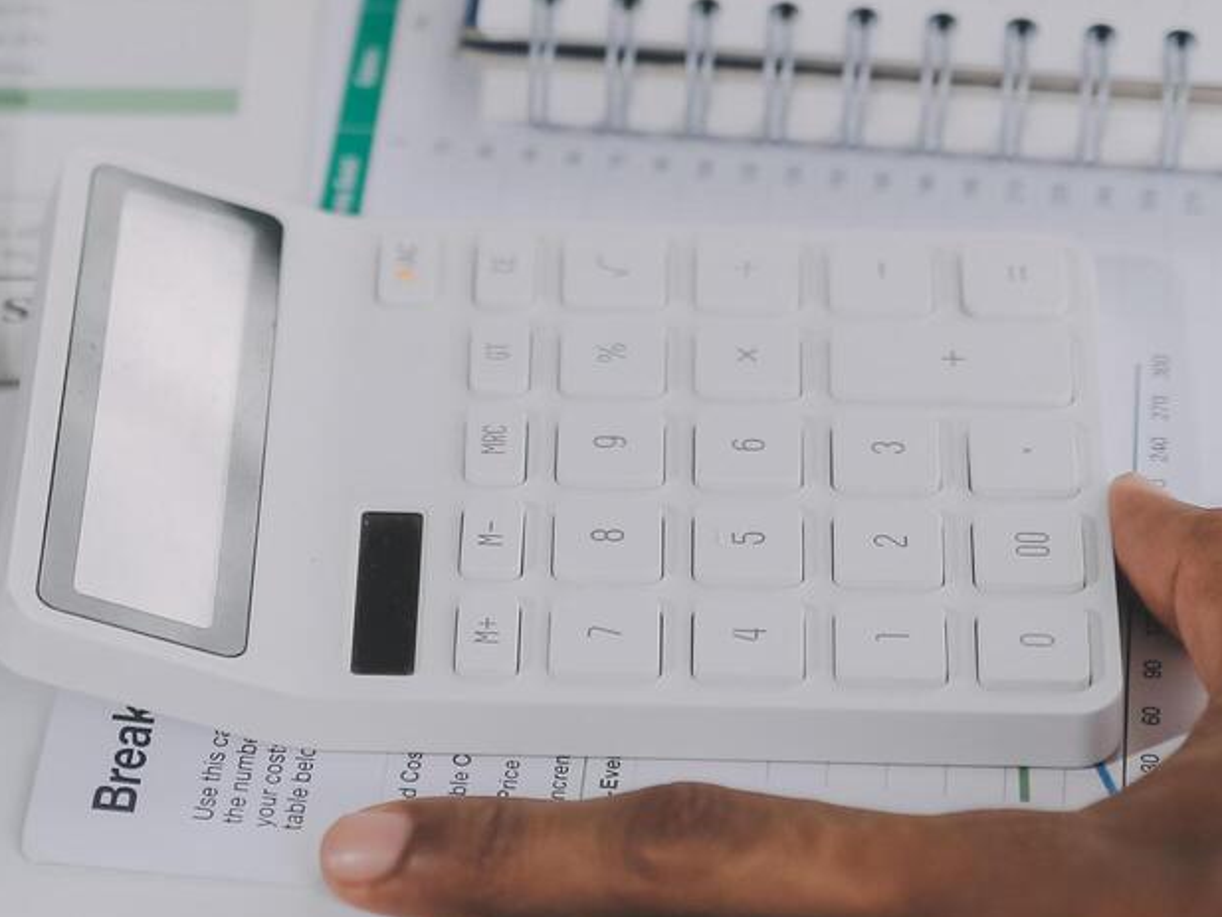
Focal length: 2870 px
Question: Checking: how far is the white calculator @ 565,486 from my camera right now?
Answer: 39.3 cm

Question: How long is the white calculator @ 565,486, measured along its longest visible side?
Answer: 14.6 cm

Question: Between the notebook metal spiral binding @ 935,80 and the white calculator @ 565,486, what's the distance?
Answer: 9.0 cm

